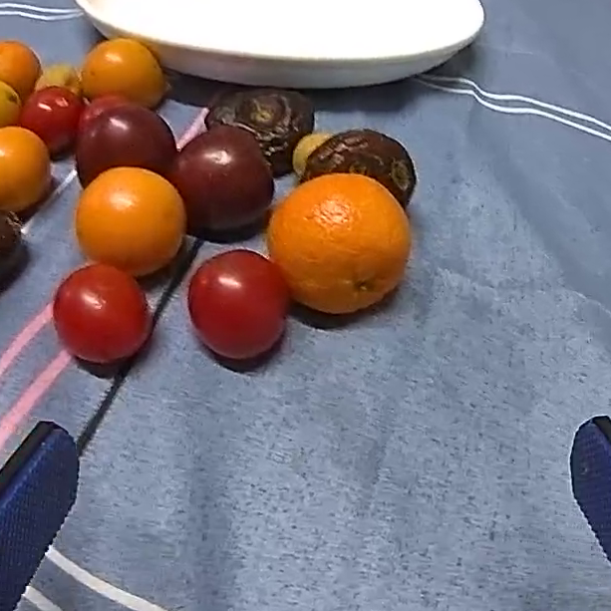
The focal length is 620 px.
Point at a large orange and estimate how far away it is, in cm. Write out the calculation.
Location: (337, 236)
Endpoints: (307, 181), (377, 302)
Span in pixels = √((377 − 307)² + (302 − 181)²) = 140 px
Actual span ≈ 4.3 cm
Depth = focal length × actual span ÷ span in pixels = 620 × 4.3 ÷ 140 = 19.0 cm
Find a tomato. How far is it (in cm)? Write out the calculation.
Location: (237, 295)
Endpoints: (222, 253), (256, 356)
Span in pixels = √((256 − 222)² + (356 − 253)²) = 108 px
Actual span ≈ 3.2 cm
Depth = focal length × actual span ÷ span in pixels = 620 × 3.2 ÷ 108 = 18.4 cm
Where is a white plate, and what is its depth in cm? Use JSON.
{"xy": [232, 3], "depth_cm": 38.1}
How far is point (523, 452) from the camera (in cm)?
16.8
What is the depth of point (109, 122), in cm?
21.6
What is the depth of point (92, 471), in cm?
15.0
